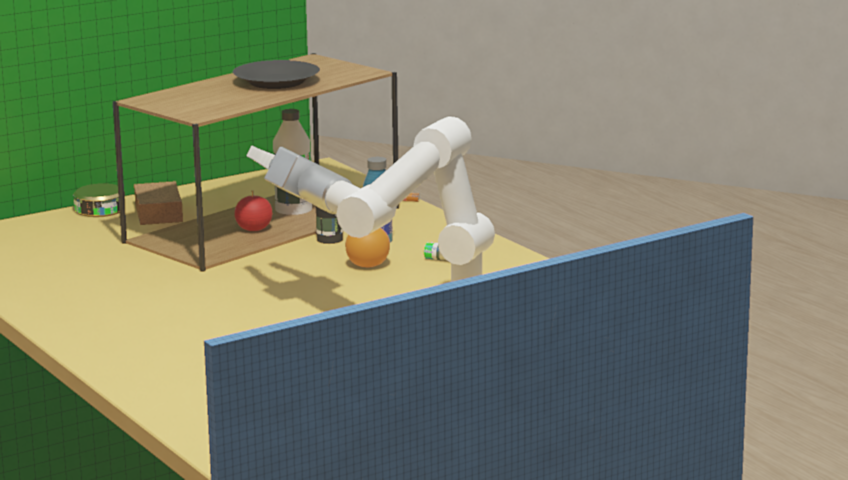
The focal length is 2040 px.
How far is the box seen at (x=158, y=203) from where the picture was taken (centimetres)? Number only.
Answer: 335
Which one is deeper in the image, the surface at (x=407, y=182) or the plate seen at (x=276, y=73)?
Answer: plate seen at (x=276, y=73)
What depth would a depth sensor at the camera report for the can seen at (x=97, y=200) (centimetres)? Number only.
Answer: 338
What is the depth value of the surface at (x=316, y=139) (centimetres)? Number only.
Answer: 352
